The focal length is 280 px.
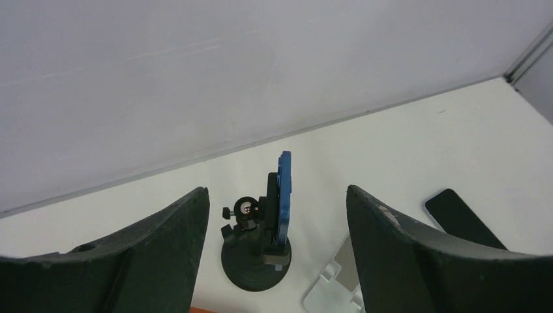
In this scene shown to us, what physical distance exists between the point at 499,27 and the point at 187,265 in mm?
690

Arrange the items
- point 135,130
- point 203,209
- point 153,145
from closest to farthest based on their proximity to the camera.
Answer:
point 203,209 → point 135,130 → point 153,145

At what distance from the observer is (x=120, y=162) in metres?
0.485

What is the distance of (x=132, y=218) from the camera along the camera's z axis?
19.14 inches

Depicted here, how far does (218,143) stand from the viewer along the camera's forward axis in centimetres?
53.6

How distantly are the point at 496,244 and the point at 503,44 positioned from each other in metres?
0.423

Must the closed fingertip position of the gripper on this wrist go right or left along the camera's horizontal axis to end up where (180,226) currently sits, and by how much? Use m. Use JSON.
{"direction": "left", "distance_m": 0.036}

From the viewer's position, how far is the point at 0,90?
1.034ft

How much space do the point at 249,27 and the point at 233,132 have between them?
8.24 inches

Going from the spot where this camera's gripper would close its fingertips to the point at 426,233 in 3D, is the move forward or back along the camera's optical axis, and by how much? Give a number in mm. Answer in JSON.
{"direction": "back", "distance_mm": 65}

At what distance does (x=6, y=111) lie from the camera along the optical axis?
33.9cm

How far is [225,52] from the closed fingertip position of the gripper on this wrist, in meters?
0.286

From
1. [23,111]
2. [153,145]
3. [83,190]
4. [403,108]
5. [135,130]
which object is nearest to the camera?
[23,111]

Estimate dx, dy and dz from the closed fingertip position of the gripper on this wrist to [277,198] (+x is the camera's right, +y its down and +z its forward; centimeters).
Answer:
(-0.1, 2.1, 12.0)

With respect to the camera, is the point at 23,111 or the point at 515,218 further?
the point at 515,218

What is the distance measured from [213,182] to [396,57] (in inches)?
15.92

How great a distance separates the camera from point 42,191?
1.561 feet

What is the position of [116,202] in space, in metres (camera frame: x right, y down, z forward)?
(-0.295, 0.081, 0.501)

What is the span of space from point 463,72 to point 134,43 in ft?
2.171

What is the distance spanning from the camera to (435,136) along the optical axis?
577mm

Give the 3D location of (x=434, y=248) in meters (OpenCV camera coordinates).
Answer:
(0.038, 0.023, 0.070)

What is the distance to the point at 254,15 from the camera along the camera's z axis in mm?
347

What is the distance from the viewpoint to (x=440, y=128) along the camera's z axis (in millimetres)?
588

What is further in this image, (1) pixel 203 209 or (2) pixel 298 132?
(2) pixel 298 132

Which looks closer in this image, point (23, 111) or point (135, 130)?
point (23, 111)

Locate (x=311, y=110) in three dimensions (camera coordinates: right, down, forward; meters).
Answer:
(0.060, -0.092, 0.552)

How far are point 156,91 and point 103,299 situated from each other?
1.235ft
